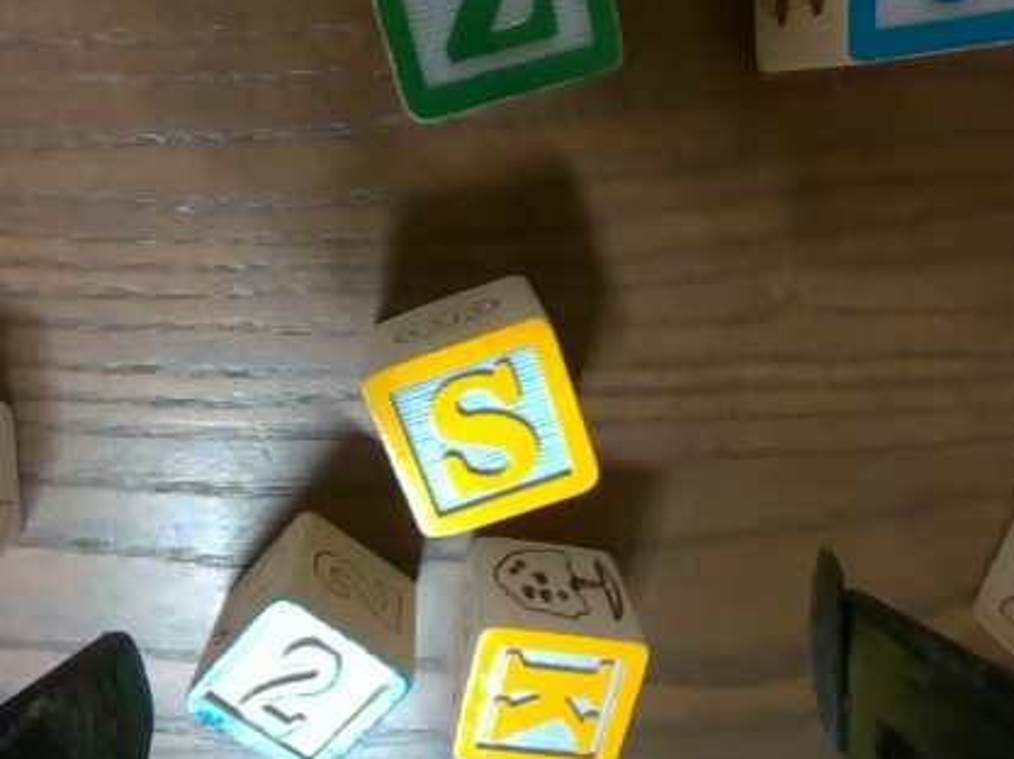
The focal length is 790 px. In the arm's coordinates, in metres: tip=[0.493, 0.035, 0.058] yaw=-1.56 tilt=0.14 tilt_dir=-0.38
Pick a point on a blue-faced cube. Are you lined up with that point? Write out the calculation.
Blue-faced cube: pixel (852, 6)
Going straight down, the gripper lands at: (448, 542)
Offset right in the image ≈ 0.054 m
Offset up in the image ≈ 0.079 m
Image right, in the arm's axes = (cos(yaw), sin(yaw)) = (cos(-1.56), sin(-1.56)) = (0.011, -1.000)
Image up, in the arm's axes = (-sin(yaw), cos(yaw)) = (1.000, 0.011)
Move = offset right · image right + offset up · image up = 0.054 · (0.011, -1.000) + 0.079 · (1.000, 0.011) = (0.080, -0.053) m
Goal = tip + move = (0.493, 0.035) + (0.080, -0.053) = (0.573, -0.018) m
Length of the move = √(0.080² + (-0.053)²) = 0.096 m
Lined up (within 0.02 m)? 0.096 ≥ 0.02, so no
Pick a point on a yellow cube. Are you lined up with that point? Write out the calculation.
Yellow cube: pixel (470, 390)
Going straight down, the gripper lands at: (448, 542)
Offset right in the image ≈ 0.003 m
Offset up in the image ≈ 0.027 m
Image right, in the arm's axes = (cos(yaw), sin(yaw)) = (cos(-1.56), sin(-1.56)) = (0.011, -1.000)
Image up, in the arm's axes = (-sin(yaw), cos(yaw)) = (1.000, 0.011)
Move = offset right · image right + offset up · image up = 0.003 · (0.011, -1.000) + 0.027 · (1.000, 0.011) = (0.027, -0.003) m
Goal = tip + move = (0.493, 0.035) + (0.027, -0.003) = (0.520, 0.032) m
Length of the move = √(0.027² + (-0.003)²) = 0.027 m
Lined up (within 0.02 m)? 0.027 ≥ 0.02, so no
